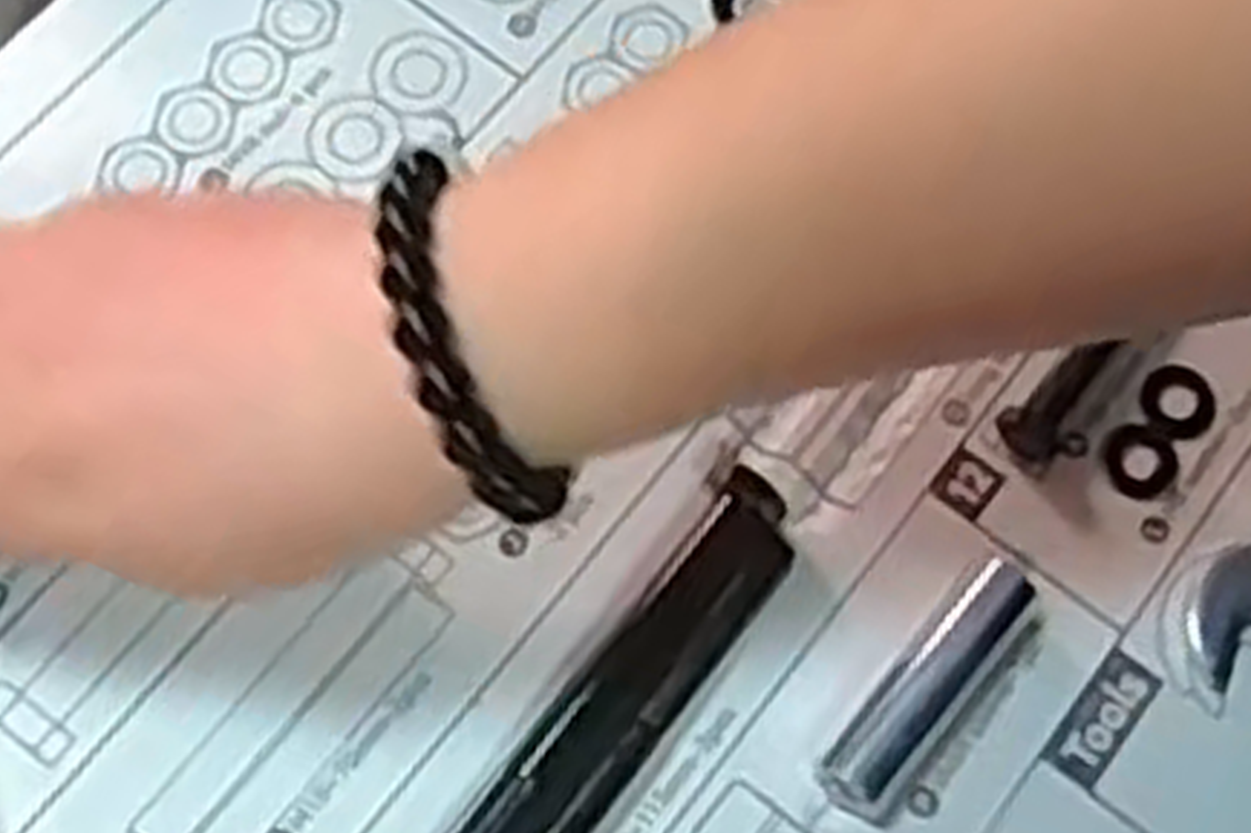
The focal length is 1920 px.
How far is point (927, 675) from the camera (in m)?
0.366
